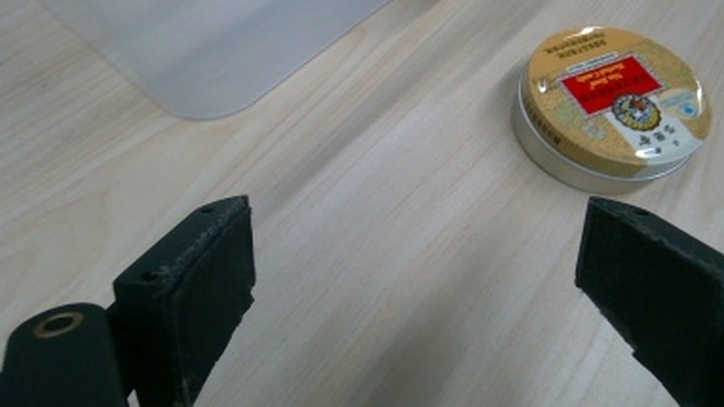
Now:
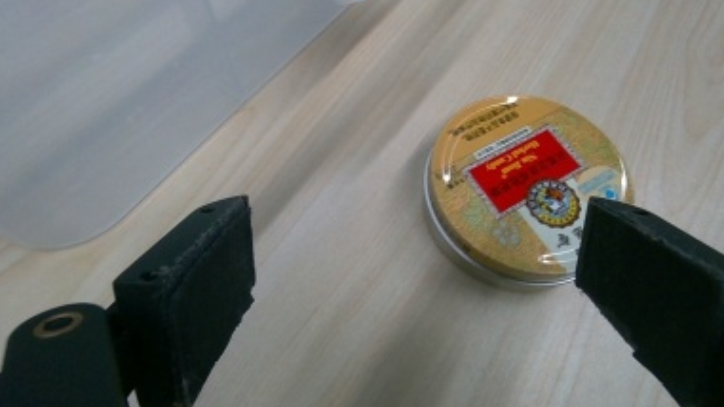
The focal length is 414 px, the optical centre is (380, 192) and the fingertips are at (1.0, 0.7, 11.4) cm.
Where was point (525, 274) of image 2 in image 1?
[610, 162]
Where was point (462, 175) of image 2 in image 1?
[555, 83]
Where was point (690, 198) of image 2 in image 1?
out of view
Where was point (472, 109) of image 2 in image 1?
[564, 34]
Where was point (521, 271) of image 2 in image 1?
[607, 158]
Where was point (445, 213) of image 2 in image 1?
[540, 109]
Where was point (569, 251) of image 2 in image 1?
[649, 150]
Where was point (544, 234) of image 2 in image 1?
[627, 134]
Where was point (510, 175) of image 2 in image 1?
[598, 87]
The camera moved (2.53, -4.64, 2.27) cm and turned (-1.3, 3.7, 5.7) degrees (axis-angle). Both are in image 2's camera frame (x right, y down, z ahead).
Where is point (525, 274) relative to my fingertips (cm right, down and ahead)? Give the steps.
In image 1: (610, 162)
Lens distortion: small
Corrected for the turn = (610, 162) rotated by (1.3, -3.7, -5.7) degrees = (572, 133)
Shift in y = 133 - 274 = -141 px
Pixels from centre = 133 - 192 = -59 px
Depth = (focal length * move down - pixels from centre * move ahead) / shift = (414 * (-4.64) - (-59) * 2.27) / (-141) = (-1920.96 - (-133.93)) / (-141) = -1787.03 / (-141) = 12.7 cm
Right of the camera = (x - centre x) * depth / focal length = (525 - 380) * 12.7 / 414 = 4.4 cm
Down from the camera = (y - centre y) * depth / focal length = (274 - 192) * 12.7 / 414 = 2.5 cm
From the fingertips = (right, down, depth) - fingertips = (4.4, 2.5, 12.7) - (1.0, 0.7, 11.4) = (3.4, 1.8, 1.3) cm
Would closing now pinch that exact spot? no
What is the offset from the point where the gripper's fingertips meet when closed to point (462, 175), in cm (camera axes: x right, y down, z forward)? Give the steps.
In image 1: (555, 83)
Lens distortion: small
Corrected for the turn = (555, 83) rotated by (1.3, -3.7, -5.7) degrees = (514, 60)
Shift in y = 60 - 175 = -115 px
Pixels from centre = 60 - 192 = -132 px
Depth = (focal length * move down - pixels from centre * move ahead) / shift = (414 * (-4.64) - (-132) * 2.27) / (-115) = (-1920.96 - (-299.64)) / (-115) = -1621.32 / (-115) = 14.1 cm
Right of the camera = (x - centre x) * depth / focal length = (462 - 380) * 14.1 / 414 = 2.8 cm
Down from the camera = (y - centre y) * depth / focal length = (175 - 192) * 14.1 / 414 = -0.6 cm
From the fingertips = (right, down, depth) - fingertips = (2.8, -0.6, 14.1) - (1.0, 0.7, 11.4) = (1.8, -1.3, 2.7) cm
Would closing now pinch that exact spot? no
